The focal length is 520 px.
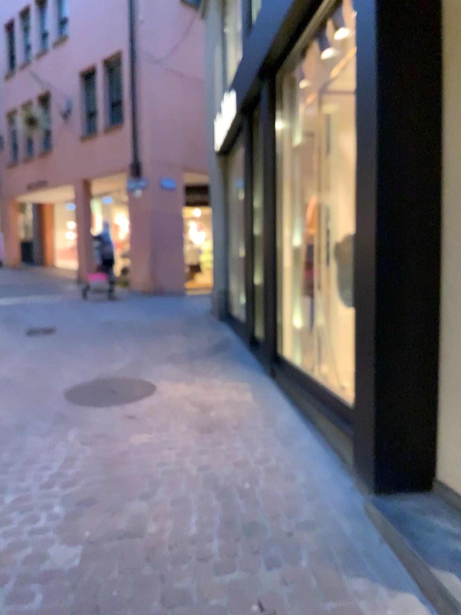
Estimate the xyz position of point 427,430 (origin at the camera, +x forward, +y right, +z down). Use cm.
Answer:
(234, 89, 58)

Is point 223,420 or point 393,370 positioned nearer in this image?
point 393,370

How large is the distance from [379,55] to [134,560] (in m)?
2.33

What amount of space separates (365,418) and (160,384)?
7.82ft

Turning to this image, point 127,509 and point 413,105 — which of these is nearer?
point 413,105

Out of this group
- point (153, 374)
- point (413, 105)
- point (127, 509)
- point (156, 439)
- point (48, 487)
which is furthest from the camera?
point (153, 374)

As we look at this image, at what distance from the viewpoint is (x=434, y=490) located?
232cm

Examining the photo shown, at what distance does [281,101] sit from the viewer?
13.7 ft

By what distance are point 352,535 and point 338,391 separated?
1.21 metres

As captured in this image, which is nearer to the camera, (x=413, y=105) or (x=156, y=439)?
(x=413, y=105)

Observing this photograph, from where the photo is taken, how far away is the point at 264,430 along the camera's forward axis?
3.28 meters

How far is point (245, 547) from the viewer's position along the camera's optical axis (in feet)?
6.78

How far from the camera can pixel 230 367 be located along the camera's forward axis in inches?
191

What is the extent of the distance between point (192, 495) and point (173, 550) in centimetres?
42

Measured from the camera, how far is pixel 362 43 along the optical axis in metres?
2.30

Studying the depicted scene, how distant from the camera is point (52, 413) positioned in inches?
146

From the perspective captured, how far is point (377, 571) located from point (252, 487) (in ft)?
2.52

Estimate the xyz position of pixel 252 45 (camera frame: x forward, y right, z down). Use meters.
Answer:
(3.87, 0.17, -1.90)

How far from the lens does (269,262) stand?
4.49 meters

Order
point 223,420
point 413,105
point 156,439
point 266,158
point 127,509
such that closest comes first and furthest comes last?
point 413,105 → point 127,509 → point 156,439 → point 223,420 → point 266,158

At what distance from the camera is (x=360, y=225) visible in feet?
7.51

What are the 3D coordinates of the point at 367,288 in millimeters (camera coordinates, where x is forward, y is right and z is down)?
(2260, 601, -54)

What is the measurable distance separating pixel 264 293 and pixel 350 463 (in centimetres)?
217
